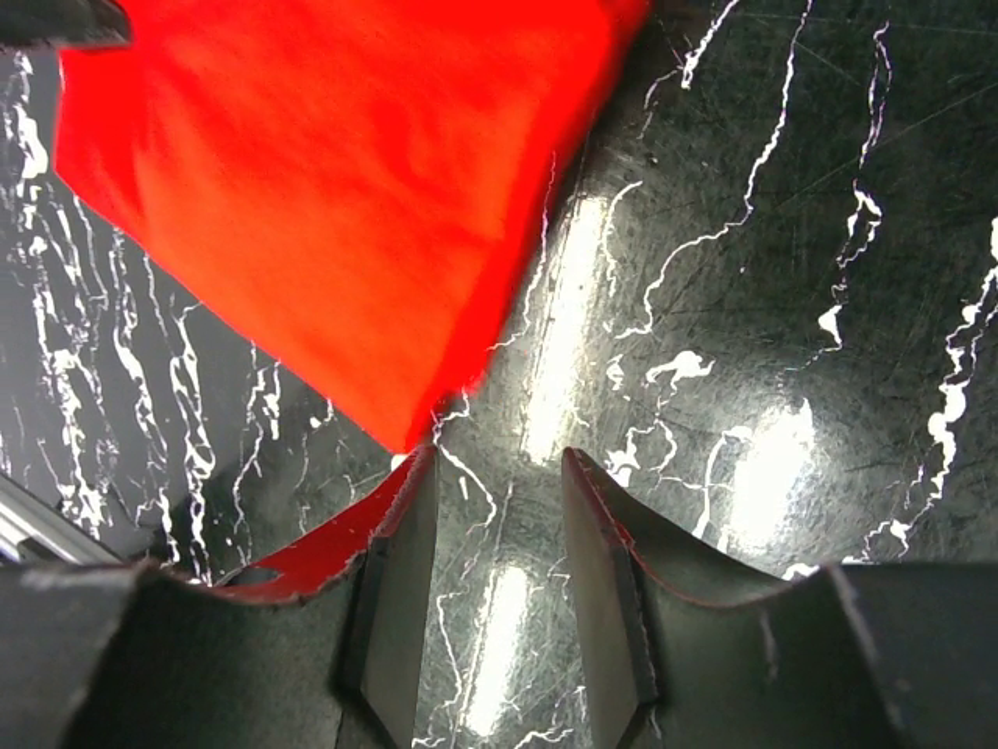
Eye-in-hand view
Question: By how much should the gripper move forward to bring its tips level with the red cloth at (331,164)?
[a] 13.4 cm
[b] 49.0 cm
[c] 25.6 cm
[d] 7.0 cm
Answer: [a]

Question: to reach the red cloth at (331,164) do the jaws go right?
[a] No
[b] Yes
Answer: [a]

